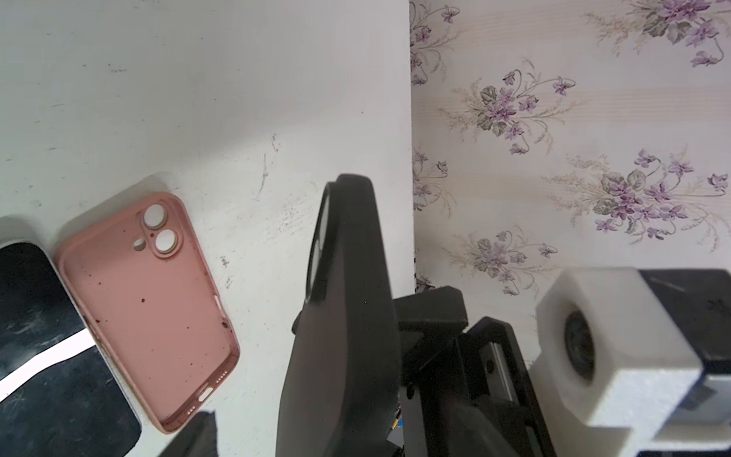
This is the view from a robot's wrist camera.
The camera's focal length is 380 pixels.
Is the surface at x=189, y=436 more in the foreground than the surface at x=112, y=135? Yes
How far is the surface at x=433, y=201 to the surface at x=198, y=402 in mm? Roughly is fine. The actual distance between the surface at x=433, y=201 and the surface at x=198, y=402 is close to 505 mm.
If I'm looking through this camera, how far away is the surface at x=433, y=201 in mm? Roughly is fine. The range from the camera to the surface at x=433, y=201 is 688 mm.
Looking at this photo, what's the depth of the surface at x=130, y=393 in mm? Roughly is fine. The depth at the surface at x=130, y=393 is 237 mm.
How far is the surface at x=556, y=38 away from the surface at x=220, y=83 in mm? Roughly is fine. The surface at x=220, y=83 lies at a distance from the surface at x=556, y=38 of about 454 mm.
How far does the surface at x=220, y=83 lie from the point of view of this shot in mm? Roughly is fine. Looking through the camera, the surface at x=220, y=83 is about 258 mm away.
